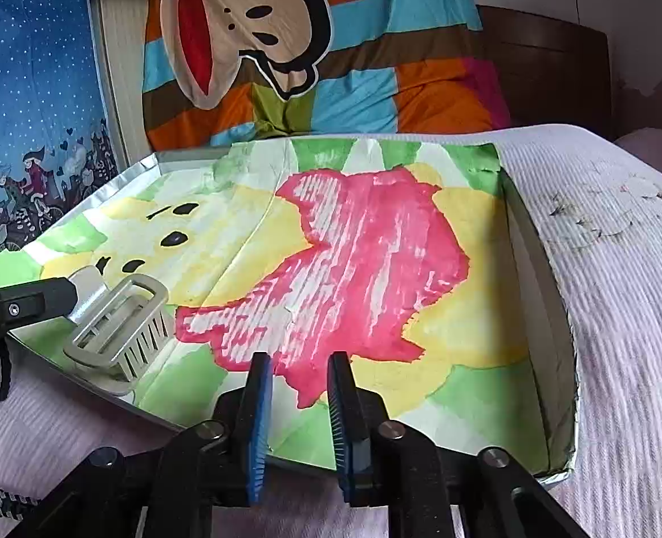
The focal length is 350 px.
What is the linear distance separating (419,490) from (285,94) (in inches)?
49.96

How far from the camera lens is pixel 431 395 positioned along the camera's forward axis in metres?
0.147

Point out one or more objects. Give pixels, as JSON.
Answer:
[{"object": "bed", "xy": [634, 318]}]

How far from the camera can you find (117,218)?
0.281 metres

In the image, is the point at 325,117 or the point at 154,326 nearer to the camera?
the point at 154,326

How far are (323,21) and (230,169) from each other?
1.158 m

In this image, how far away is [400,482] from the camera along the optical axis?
6.3cm

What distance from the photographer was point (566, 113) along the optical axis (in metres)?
1.127

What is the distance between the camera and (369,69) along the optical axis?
42.01 inches

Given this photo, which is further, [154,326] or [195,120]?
[195,120]

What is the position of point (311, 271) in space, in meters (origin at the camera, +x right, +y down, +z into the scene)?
(-0.012, 0.001, 0.217)

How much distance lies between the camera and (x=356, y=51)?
3.568 ft

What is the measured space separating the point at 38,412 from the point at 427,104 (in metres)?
1.151

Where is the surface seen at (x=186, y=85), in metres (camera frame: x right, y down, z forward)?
(-0.508, -0.676, 1.071)

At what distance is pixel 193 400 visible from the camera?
0.477 ft

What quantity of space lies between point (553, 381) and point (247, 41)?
135.1 centimetres

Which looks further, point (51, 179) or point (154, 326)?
point (51, 179)

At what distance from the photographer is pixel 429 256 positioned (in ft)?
0.723
